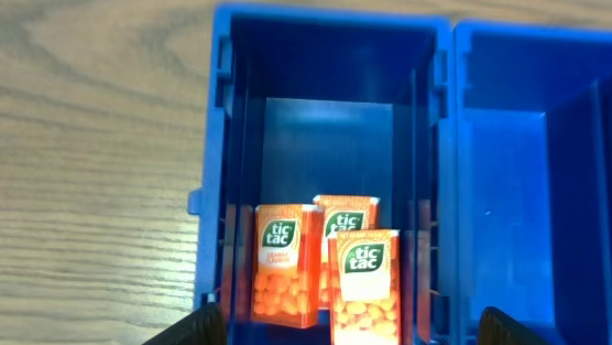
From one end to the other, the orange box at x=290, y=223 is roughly 5.8 centimetres.
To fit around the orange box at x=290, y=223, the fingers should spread 3.3 centimetres.
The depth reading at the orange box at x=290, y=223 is 17.7 centimetres.
